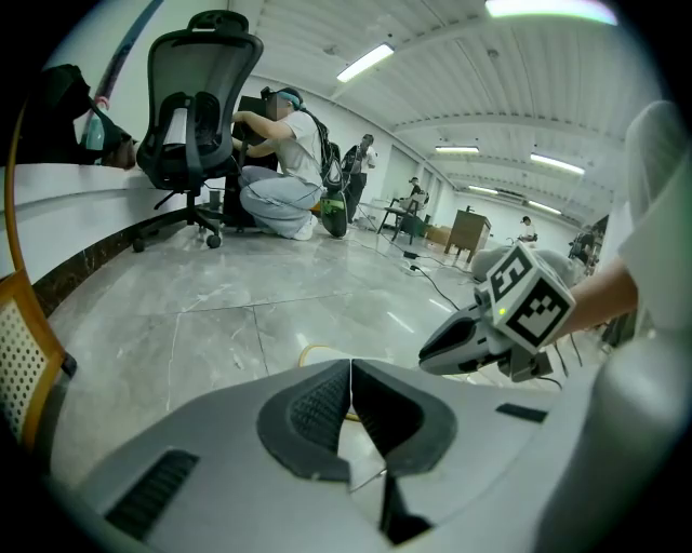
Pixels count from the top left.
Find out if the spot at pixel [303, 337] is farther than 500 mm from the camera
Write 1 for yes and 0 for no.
0
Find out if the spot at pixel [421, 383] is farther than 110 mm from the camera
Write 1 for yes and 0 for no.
0
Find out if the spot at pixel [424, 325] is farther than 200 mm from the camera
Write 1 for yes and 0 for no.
1
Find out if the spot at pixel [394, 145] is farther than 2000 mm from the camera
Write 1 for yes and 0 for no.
1
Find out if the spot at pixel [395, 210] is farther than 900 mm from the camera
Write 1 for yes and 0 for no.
1
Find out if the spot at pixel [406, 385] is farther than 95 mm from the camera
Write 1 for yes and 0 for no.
0
